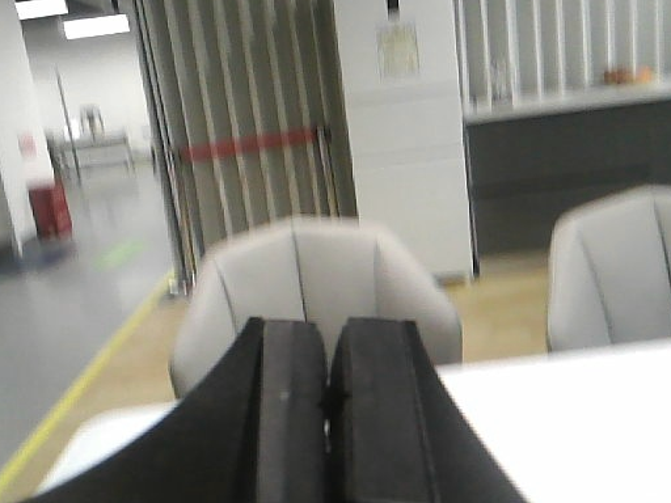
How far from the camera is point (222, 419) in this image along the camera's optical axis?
83mm

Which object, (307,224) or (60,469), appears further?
(307,224)

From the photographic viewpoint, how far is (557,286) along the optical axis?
1.035 meters

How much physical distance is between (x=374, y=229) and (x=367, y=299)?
134 mm

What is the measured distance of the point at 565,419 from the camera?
76.1 cm

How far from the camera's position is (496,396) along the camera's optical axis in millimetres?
827

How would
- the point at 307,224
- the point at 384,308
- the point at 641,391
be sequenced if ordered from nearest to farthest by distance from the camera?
the point at 641,391 < the point at 384,308 < the point at 307,224

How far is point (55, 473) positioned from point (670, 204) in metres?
1.004

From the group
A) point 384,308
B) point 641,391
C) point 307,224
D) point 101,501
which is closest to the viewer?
point 101,501

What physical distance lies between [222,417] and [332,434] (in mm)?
17

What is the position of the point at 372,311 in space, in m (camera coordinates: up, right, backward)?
(-0.106, 0.067, -1.155)

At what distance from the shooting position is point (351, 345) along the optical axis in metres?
0.105

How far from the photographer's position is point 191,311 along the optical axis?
3.649 ft

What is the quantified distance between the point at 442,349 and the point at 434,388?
100.7 centimetres

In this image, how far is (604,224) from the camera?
1091 millimetres

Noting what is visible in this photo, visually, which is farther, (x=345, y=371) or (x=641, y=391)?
(x=641, y=391)

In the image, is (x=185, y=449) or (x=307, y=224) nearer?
(x=185, y=449)

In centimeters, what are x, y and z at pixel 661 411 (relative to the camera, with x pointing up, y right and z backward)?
(-18.3, 37.2, -75.1)

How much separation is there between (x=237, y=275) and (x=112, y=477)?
3.569ft

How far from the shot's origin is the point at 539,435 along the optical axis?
735mm

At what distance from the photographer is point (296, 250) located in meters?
1.195

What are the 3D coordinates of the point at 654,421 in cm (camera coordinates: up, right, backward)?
(-18.9, 35.7, -73.6)

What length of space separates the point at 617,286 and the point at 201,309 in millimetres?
695
